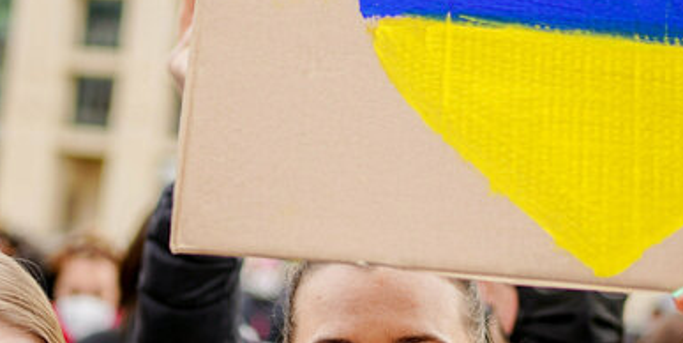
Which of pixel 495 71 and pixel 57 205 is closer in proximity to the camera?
pixel 495 71

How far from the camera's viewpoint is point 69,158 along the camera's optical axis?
34.9 meters

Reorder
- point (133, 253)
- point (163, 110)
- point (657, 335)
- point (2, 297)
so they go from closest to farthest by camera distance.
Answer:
point (2, 297) < point (133, 253) < point (657, 335) < point (163, 110)

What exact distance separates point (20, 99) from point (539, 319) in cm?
3282

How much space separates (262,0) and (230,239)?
321 millimetres

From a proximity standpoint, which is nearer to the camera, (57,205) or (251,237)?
(251,237)

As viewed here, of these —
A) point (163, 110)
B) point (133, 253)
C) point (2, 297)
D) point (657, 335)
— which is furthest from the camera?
point (163, 110)

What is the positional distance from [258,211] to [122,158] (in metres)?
32.1

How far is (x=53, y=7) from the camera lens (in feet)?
111

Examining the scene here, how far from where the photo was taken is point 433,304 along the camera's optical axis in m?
1.81

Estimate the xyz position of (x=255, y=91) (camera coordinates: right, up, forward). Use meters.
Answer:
(-0.11, 0.11, 1.37)

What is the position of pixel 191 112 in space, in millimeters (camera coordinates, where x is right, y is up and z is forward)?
(-197, 77, 1356)

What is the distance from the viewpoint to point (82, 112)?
34.1 meters

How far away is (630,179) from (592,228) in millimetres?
84

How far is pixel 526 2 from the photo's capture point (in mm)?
1418

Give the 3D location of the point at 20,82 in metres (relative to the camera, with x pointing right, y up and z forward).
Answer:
(-10.47, 2.91, 33.38)

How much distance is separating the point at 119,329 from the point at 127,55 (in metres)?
30.3

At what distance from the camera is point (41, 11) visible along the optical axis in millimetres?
33748

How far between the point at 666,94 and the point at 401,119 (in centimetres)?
35

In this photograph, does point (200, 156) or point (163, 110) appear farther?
point (163, 110)

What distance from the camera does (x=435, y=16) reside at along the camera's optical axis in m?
1.42

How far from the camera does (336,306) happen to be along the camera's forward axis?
1785 millimetres

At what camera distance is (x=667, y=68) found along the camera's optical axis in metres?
1.42
